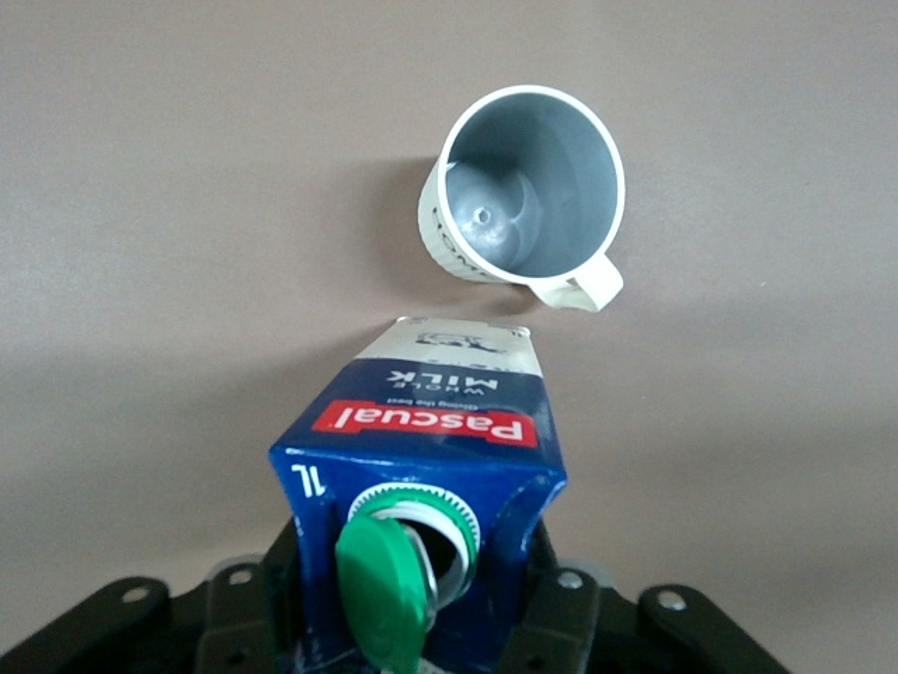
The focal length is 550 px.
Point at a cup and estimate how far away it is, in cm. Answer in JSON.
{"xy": [522, 195], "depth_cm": 32.1}
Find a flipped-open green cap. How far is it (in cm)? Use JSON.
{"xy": [382, 576], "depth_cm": 11.1}
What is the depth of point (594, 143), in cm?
23.9
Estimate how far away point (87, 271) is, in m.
0.286
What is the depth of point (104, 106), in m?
0.281
